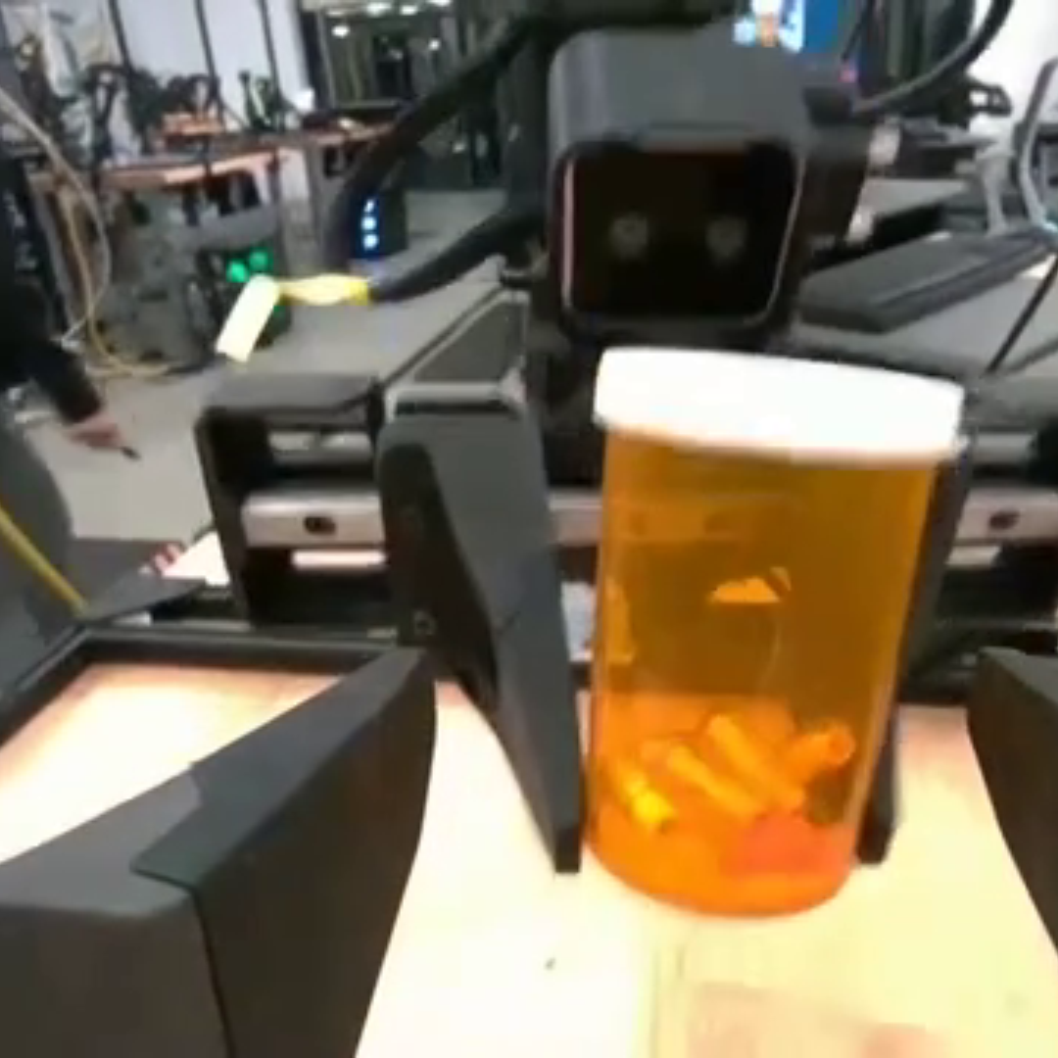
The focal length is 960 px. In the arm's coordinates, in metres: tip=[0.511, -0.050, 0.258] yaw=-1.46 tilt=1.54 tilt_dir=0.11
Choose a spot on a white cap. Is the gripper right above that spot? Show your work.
White cap: pixel (742, 401)
Spot straight below the gripper: (697, 728)
Error right in the image: about 0.006 m
Error up in the image: about 0.006 m
Image right, in the arm's axes = (cos(yaw), sin(yaw)) = (cos(-1.46), sin(-1.46)) = (0.111, -0.994)
Image up, in the arm's axes = (-sin(yaw), cos(yaw)) = (0.994, 0.111)
Move = error right * image right + error up * image up = 0.006 * (0.111, -0.994) + 0.006 * (0.994, 0.111) = (0.007, -0.005) m
New position = tip + move = (0.511, -0.050) + (0.007, -0.005) = (0.518, -0.055) m
Length of the move = sqrt(0.007^2 + (-0.005)^2) = 0.009 m
Lined up (within 0.02 m)? 0.009 < 0.02, so yes
